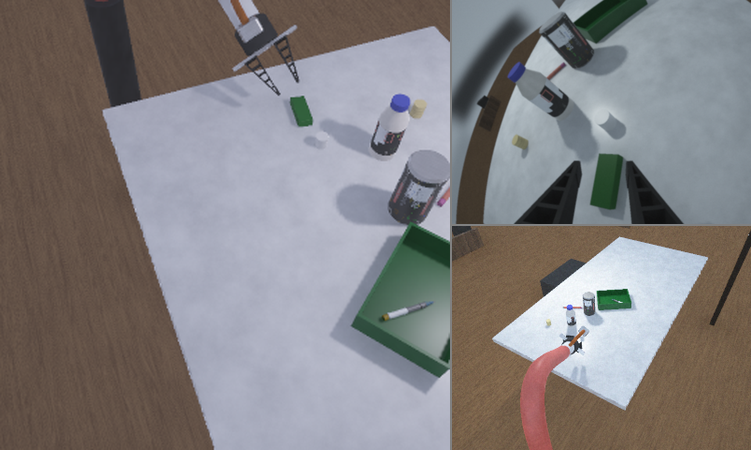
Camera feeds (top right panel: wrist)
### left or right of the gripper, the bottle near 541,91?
left

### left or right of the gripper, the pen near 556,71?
left

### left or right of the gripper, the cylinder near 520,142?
left

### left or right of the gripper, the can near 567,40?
left

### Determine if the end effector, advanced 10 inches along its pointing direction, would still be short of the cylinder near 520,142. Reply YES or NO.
NO

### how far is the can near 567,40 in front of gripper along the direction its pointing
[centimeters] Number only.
21.6

